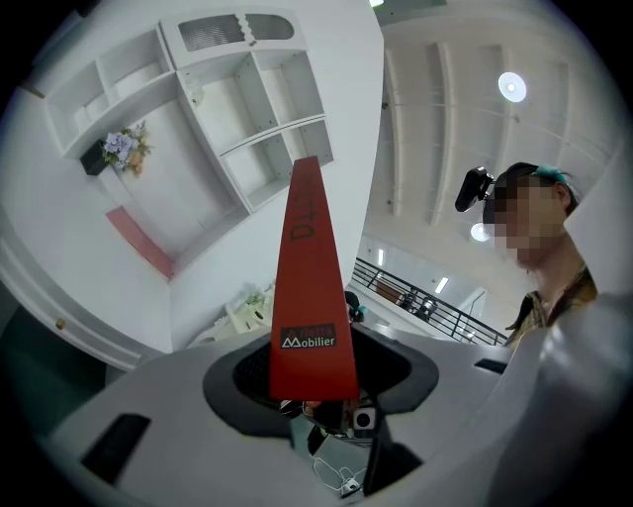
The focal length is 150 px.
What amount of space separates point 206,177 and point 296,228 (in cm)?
57.4

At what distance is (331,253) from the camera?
11.3 cm

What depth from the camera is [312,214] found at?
13.4cm

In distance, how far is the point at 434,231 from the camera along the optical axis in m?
3.523

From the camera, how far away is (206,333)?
739 millimetres

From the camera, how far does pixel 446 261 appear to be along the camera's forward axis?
11.665ft

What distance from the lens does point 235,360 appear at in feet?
0.189

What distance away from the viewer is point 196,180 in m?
0.428

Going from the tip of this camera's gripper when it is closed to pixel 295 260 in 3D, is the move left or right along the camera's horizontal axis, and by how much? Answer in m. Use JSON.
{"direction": "left", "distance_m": 0.025}

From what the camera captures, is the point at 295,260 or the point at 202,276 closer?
the point at 295,260

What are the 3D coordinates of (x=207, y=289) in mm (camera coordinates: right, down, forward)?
(-530, 177, 607)

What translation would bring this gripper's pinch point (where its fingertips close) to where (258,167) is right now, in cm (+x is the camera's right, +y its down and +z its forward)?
(-26.1, -41.4, 45.0)

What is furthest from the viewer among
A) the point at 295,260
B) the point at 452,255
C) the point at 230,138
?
the point at 452,255

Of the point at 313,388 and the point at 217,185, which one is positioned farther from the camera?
the point at 217,185

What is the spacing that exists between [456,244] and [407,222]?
58.42 inches

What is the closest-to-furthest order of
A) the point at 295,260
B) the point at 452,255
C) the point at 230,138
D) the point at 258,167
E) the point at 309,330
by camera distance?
the point at 309,330, the point at 295,260, the point at 230,138, the point at 258,167, the point at 452,255

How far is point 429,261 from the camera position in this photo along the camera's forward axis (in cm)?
380.7

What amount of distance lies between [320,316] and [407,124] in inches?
136.84

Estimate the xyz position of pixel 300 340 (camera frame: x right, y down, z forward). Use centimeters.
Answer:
(-1.1, 5.3, 8.2)

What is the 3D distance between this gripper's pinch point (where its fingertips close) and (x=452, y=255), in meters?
4.994

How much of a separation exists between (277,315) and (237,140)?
2.190ft

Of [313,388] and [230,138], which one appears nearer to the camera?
[313,388]

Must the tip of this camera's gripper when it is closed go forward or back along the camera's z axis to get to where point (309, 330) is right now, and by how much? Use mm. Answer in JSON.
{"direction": "back", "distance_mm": 24}

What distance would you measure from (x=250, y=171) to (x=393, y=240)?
4.513 meters

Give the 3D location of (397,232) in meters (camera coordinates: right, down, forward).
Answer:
(2.372, -0.615, 4.159)

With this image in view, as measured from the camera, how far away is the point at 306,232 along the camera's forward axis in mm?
125

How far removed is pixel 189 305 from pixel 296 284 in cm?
80.6
